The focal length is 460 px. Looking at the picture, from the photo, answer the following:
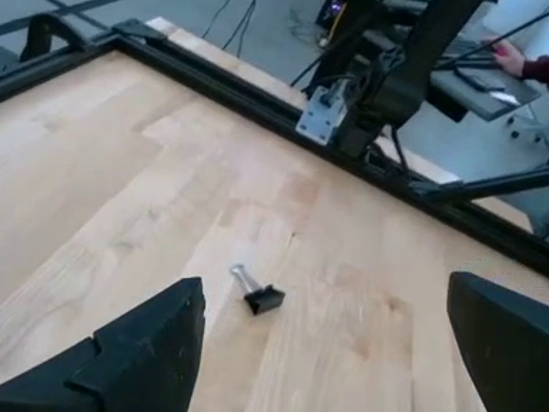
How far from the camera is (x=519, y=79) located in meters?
1.272

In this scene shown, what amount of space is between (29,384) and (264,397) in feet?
1.034

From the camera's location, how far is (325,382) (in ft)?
1.255

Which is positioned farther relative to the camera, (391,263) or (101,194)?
(391,263)

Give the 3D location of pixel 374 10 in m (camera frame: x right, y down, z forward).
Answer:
(0.228, -0.444, 1.044)

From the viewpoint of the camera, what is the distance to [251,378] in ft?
1.175

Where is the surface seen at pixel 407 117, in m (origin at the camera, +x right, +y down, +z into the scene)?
(0.178, -0.119, 0.617)

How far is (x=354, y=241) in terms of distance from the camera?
546 mm

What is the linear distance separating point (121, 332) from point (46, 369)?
0.045ft

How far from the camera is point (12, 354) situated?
0.985ft

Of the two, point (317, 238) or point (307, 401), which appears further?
point (317, 238)

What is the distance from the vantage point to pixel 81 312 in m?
0.341

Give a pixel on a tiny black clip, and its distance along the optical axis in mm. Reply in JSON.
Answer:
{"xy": [260, 294], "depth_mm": 416}

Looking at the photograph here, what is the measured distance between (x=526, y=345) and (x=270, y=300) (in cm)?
34.6

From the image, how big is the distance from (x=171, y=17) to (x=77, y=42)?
8.969 ft

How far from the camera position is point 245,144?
23.99 inches

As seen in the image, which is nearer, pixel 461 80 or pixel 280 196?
pixel 280 196

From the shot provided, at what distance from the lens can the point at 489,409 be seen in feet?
0.290
